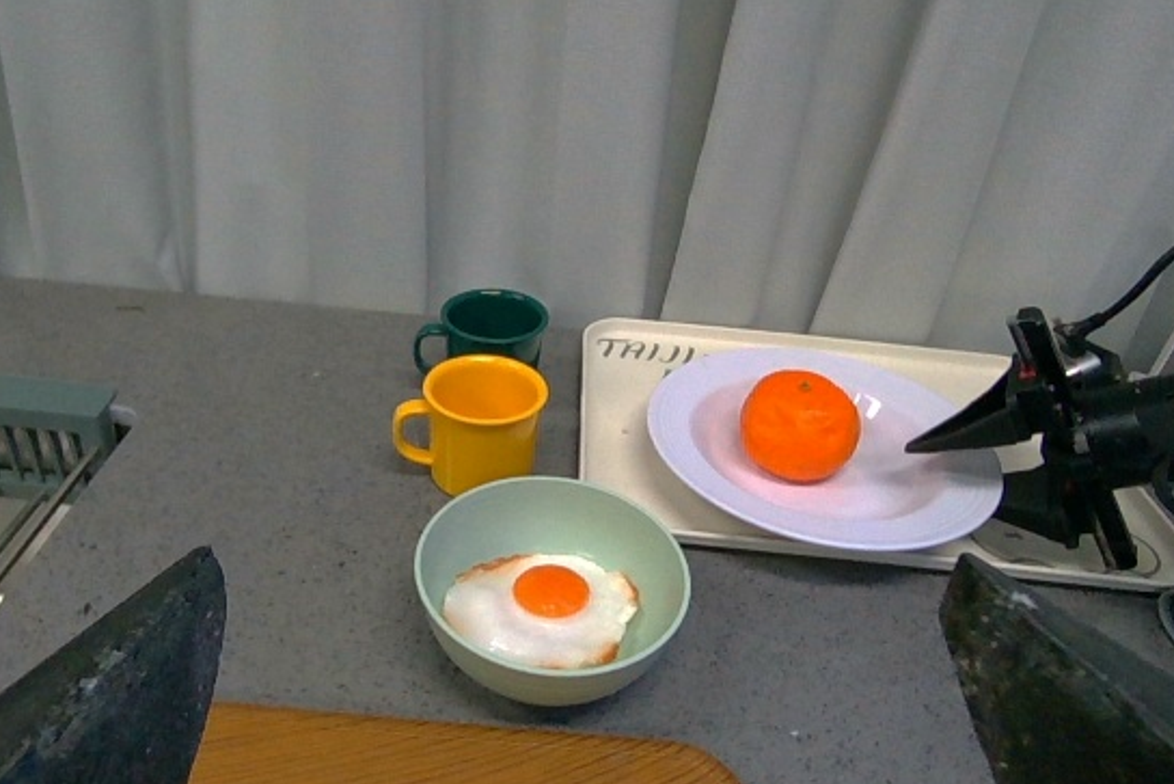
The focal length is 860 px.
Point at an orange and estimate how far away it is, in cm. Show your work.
Position in the image: (797, 422)
Opposite edges: (746, 399), (852, 452)
Size in the image = √((852 − 746)² + (452 − 399)²) = 119 px
True size ≈ 7.4 cm
Distance from the camera = focal length × true size / size in the image = 860 × 7.4 / 119 = 53.5 cm
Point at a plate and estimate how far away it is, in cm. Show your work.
Position in the image: (894, 497)
Opposite edges: (649, 404), (1001, 492)
Size in the image = √((1001 − 649)² + (492 − 404)²) = 363 px
True size ≈ 22.6 cm
Distance from the camera = focal length × true size / size in the image = 860 × 22.6 / 363 = 53.5 cm
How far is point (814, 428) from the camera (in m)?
0.540
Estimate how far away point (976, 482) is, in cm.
55.1
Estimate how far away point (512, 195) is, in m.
0.698
